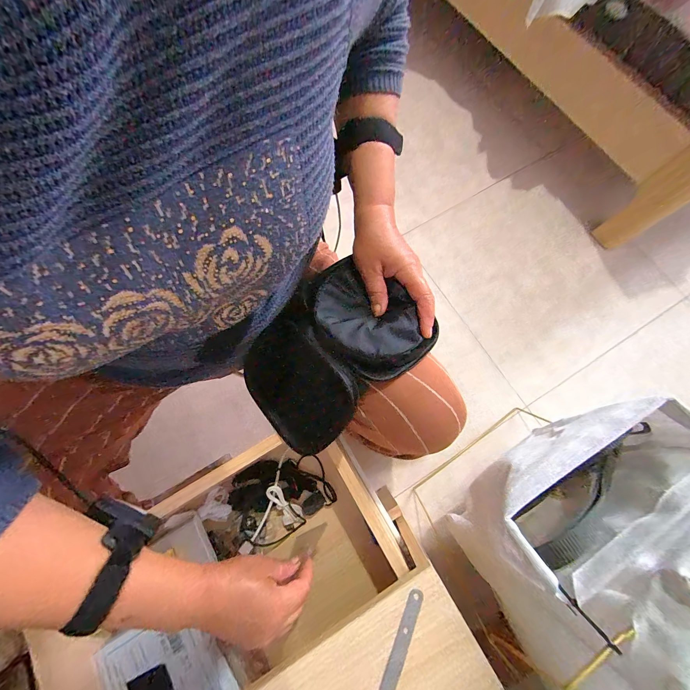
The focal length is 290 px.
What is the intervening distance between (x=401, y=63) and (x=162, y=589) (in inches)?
22.35

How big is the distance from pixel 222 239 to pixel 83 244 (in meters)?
0.07

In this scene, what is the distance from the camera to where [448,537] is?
0.62 meters

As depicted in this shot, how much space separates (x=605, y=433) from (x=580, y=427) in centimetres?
3.9

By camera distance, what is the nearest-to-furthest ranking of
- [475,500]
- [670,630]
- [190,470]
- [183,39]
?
[183,39] → [670,630] → [475,500] → [190,470]

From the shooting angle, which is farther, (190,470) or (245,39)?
(190,470)

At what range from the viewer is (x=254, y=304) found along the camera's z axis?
0.889ft

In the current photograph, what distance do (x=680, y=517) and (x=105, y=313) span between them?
1.774ft

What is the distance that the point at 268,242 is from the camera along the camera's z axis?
210 mm

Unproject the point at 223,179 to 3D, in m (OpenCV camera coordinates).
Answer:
(-0.073, -0.099, 0.176)

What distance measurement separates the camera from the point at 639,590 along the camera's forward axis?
10.48 inches

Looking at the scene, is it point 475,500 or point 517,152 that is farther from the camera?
point 517,152

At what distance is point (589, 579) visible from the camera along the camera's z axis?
0.983 feet

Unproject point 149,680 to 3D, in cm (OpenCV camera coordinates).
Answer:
(-24.6, 42.2, 37.0)

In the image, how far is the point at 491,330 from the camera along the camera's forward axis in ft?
3.29

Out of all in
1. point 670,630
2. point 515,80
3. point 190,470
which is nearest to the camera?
point 670,630

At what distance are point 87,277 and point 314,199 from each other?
151 millimetres

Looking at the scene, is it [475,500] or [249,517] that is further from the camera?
[475,500]

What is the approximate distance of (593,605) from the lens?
278 millimetres

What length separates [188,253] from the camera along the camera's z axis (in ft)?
0.62

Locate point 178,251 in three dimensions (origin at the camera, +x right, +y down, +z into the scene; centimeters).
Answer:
(-10.4, -5.9, 18.4)

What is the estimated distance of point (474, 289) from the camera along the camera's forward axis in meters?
1.04

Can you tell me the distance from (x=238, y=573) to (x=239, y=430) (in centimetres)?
54.1
